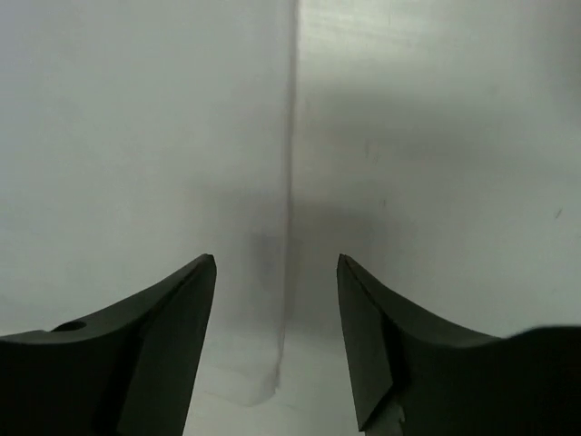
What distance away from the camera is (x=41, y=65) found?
186mm

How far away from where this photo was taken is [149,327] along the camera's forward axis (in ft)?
0.260

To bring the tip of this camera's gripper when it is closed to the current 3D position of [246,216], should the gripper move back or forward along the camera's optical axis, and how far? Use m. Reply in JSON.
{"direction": "forward", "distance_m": 0.049}

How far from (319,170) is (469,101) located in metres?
0.076

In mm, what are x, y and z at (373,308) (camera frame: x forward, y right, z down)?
(89, 21, 21)

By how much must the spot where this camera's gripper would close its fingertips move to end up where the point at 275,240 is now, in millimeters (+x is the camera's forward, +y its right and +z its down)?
(51, -2, -7)

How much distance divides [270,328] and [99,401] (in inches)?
6.57

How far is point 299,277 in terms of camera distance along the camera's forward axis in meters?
0.207

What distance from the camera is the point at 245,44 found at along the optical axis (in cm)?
16.6

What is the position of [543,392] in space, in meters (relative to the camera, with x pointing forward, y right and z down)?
(0.034, 0.025, 0.016)

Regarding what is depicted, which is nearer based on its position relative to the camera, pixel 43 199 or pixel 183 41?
pixel 183 41

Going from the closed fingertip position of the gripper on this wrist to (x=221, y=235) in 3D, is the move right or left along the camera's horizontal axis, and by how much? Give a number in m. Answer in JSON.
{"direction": "left", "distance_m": 0.033}

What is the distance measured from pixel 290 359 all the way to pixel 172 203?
0.124m

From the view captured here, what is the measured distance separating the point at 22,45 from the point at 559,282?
306mm

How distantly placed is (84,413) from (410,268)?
6.61 inches

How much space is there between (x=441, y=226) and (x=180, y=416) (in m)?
0.147

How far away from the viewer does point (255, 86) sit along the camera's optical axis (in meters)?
0.172

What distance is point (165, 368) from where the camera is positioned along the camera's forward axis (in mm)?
90

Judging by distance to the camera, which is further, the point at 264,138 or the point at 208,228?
the point at 208,228

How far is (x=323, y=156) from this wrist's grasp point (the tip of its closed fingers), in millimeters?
63

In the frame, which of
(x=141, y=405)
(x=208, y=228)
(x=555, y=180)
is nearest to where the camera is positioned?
(x=141, y=405)

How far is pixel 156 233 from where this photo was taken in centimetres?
21.2

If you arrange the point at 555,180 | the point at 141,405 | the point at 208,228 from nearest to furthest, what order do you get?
the point at 141,405
the point at 555,180
the point at 208,228

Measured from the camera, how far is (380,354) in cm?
7.9

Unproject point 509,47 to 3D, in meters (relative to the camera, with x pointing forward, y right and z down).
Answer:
(0.150, 0.093, -0.075)

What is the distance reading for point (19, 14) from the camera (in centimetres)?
17.8

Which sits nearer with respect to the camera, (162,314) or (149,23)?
(162,314)
